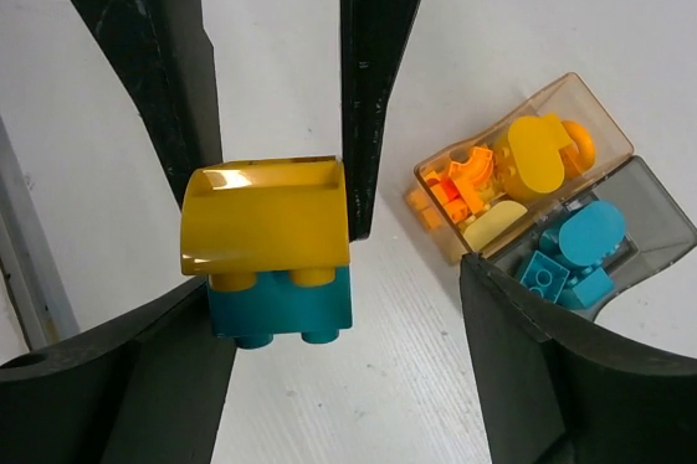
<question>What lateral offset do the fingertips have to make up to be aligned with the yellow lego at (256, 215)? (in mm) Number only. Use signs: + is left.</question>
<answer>17</answer>
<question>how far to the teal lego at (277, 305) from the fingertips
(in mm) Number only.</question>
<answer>48</answer>
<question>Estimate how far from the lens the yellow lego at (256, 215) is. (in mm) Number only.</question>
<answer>94</answer>
